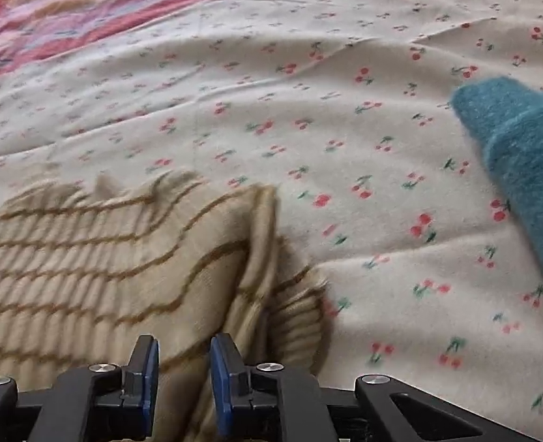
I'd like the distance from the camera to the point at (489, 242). Roughly 235 millimetres from the viewpoint.
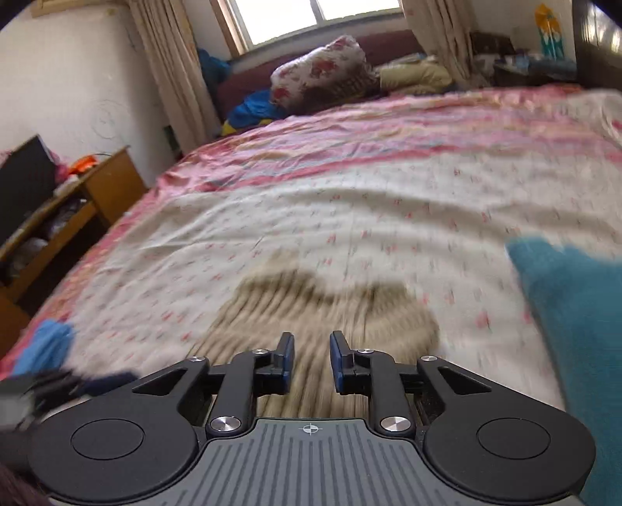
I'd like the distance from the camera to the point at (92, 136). Roughly 1440 millimetres from the viewpoint.
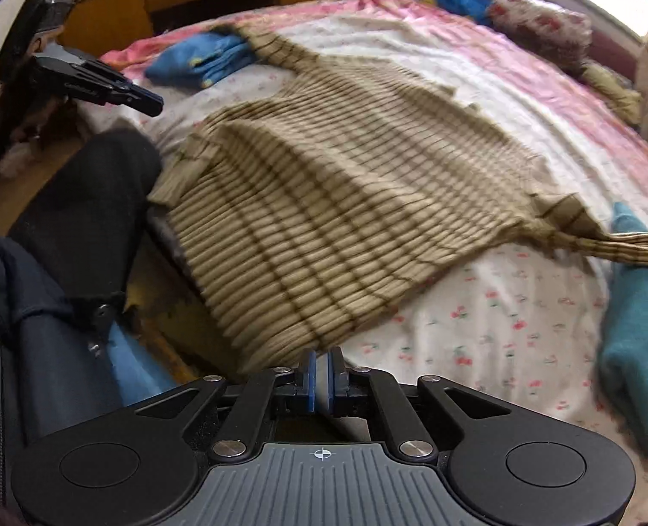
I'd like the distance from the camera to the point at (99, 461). Roughly 41 millimetres from the viewpoint.
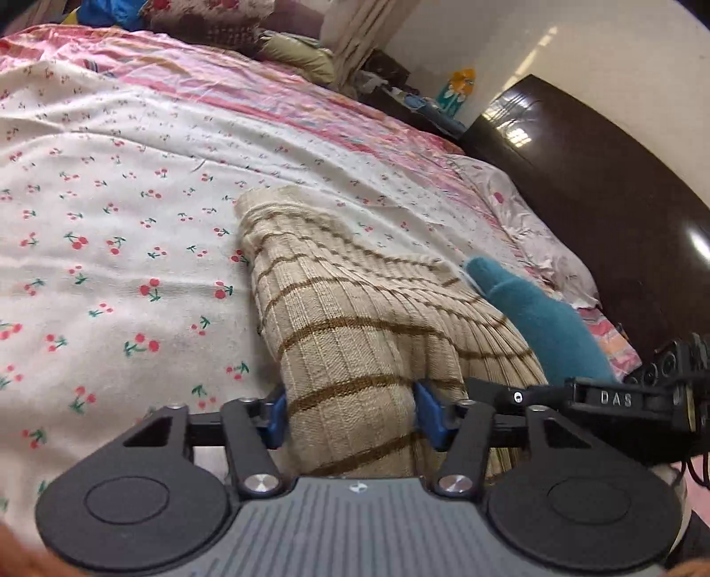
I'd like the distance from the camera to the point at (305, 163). Roughly 407 millimetres from the viewpoint.
